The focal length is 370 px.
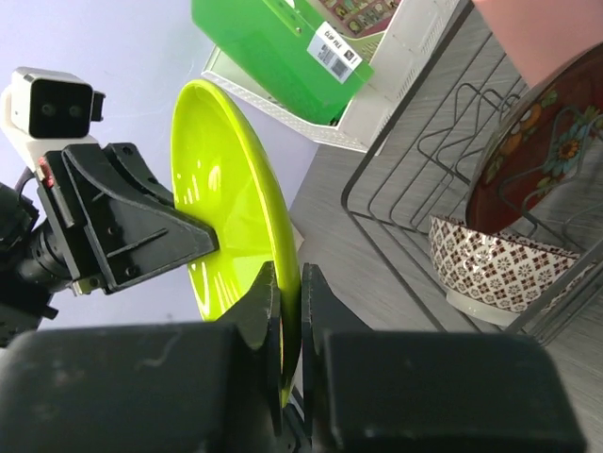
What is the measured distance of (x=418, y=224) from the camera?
1.528 feet

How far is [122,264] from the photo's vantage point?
0.240 metres

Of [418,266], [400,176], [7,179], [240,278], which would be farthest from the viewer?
[7,179]

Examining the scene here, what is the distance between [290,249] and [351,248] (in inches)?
18.11

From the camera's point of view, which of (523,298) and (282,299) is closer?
(282,299)

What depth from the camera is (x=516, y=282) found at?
0.751 feet

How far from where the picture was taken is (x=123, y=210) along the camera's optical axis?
23.8 centimetres

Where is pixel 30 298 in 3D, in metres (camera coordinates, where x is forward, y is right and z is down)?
(0.302, -0.225, 0.060)

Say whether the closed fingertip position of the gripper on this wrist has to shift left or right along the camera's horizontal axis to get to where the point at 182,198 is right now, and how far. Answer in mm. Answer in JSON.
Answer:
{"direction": "left", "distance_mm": 71}

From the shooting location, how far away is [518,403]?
3.0 centimetres

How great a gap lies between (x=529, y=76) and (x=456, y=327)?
0.824ft

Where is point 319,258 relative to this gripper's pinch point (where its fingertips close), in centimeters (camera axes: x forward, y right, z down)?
(48.0, 3.2, 3.6)

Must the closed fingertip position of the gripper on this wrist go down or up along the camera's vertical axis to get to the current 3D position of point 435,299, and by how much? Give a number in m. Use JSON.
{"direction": "down", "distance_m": 0.063}

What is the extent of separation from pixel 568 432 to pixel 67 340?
0.139ft

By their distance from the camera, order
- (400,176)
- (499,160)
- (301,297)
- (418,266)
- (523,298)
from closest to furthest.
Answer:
(301,297) → (523,298) → (499,160) → (418,266) → (400,176)

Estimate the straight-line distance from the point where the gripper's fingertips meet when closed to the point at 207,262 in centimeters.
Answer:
9.9

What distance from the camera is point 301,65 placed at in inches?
22.19

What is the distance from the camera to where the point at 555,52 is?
1.020ft

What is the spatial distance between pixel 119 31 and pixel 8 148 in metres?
0.271

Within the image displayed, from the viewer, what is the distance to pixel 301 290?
0.111 meters

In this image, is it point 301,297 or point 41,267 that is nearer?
point 301,297

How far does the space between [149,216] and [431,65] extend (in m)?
0.319

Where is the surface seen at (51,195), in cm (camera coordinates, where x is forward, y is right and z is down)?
(23.7, -16.3, -2.0)

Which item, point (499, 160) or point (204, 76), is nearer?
point (499, 160)

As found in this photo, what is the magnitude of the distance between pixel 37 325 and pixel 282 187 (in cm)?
56.6

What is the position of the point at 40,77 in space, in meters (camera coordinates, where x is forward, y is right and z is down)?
(0.239, -0.172, -0.097)

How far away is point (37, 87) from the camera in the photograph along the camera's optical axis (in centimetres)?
23.9
